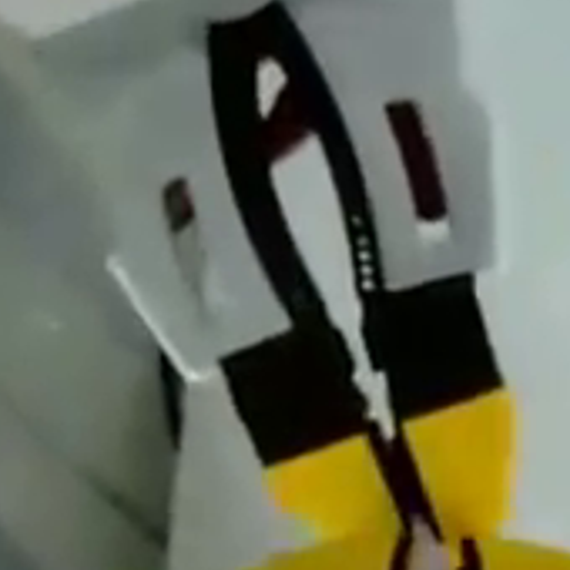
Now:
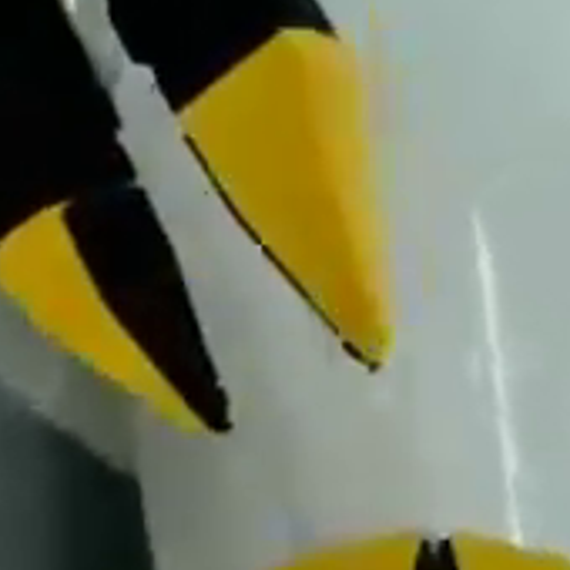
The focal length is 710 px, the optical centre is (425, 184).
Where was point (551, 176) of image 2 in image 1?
out of view
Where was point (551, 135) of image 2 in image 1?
out of view
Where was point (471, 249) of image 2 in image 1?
hidden
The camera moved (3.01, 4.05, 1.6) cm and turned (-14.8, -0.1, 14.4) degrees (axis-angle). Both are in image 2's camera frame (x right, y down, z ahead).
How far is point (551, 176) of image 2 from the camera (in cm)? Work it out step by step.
Match in image 1: out of view, so can't triangulate
Depth ≈ 23.6 cm
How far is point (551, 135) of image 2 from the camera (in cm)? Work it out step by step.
Match in image 1: out of view, so can't triangulate
Depth ≈ 24.7 cm
